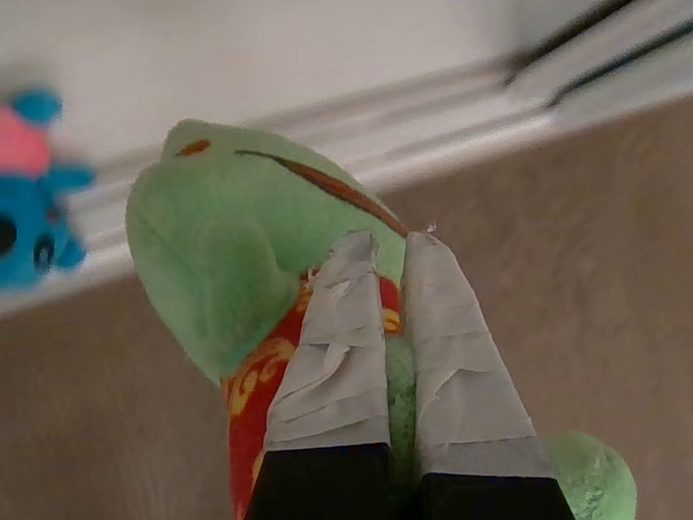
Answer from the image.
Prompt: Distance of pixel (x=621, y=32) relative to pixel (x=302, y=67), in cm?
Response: 34.5 centimetres

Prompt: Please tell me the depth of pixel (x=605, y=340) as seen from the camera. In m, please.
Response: 0.899 metres

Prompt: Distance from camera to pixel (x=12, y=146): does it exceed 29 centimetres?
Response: Yep

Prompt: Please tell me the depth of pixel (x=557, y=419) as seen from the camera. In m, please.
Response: 0.847 metres

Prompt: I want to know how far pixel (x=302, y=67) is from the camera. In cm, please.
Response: 70.0 centimetres

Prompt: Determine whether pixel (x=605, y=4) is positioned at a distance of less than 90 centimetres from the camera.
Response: Yep

